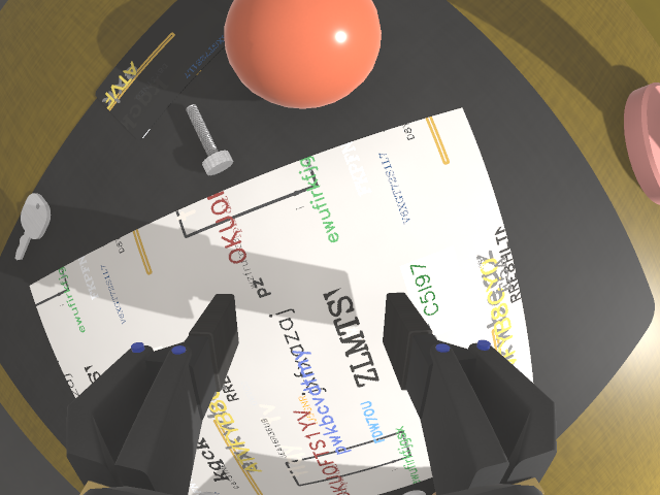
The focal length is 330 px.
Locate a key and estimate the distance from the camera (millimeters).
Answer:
[33, 222], 158 millimeters

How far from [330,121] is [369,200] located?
44 millimetres

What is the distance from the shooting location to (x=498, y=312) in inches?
6.59

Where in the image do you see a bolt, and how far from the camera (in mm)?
(215, 158), 146 mm

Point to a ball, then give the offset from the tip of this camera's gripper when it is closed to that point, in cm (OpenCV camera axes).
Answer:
(302,47), offset (0.0, -10.1, -5.1)

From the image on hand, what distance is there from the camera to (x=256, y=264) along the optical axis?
0.540ft

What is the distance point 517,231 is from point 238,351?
0.164 meters

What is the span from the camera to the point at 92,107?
0.156m

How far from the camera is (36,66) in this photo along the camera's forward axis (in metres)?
0.153

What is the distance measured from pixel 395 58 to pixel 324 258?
0.370 feet

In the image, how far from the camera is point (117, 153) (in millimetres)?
159

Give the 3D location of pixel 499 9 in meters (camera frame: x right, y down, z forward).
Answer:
(0.109, -0.148, 0.154)

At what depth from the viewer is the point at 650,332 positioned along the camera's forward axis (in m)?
0.172

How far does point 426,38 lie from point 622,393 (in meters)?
0.291

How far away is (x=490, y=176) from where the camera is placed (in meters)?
0.162

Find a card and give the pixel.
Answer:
[162,64]

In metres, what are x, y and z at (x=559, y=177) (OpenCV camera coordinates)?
(0.135, -0.040, 0.162)

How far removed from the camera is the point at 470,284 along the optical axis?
0.545 feet
